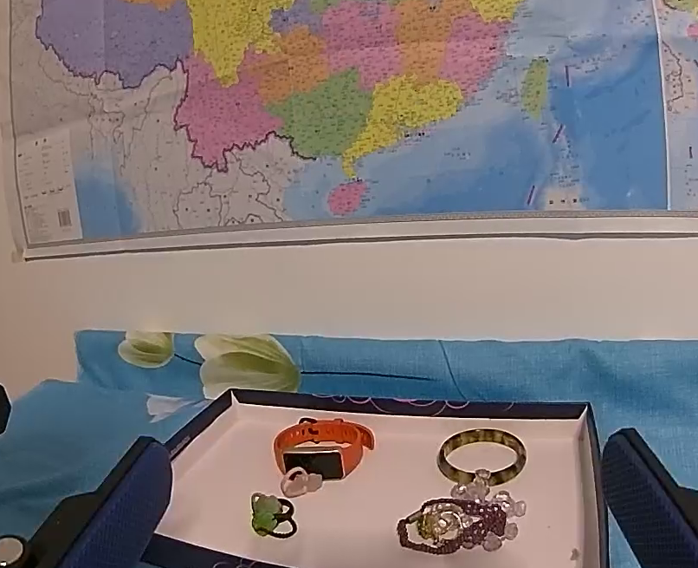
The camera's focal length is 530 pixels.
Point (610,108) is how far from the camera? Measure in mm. 369 mm
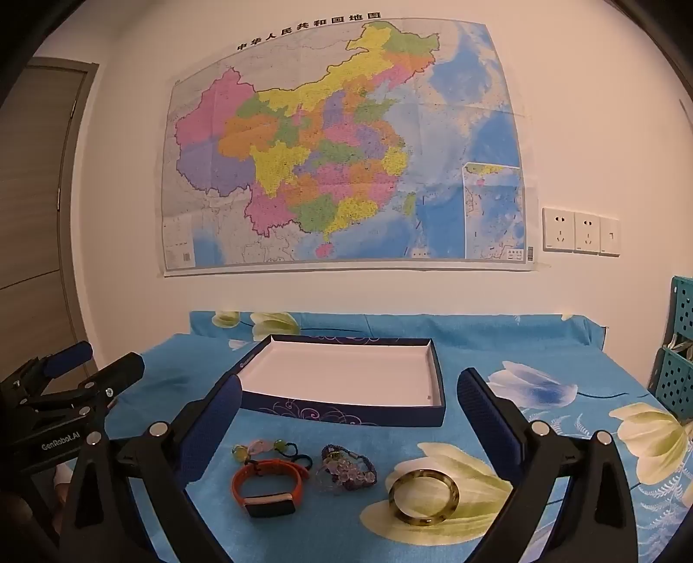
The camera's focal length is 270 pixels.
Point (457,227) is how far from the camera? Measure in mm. 458 mm
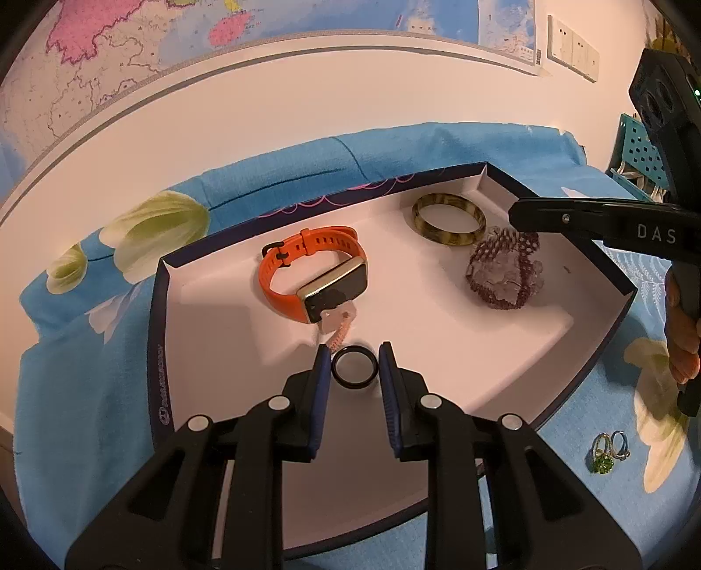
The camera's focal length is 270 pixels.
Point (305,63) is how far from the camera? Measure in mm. 178 mm
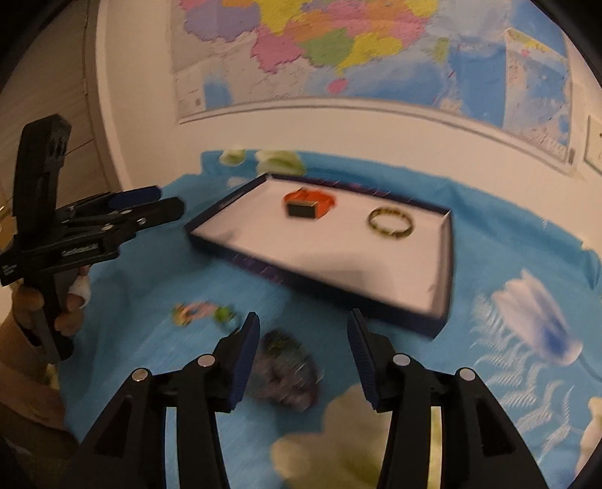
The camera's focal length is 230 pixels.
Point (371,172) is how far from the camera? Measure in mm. 351 mm
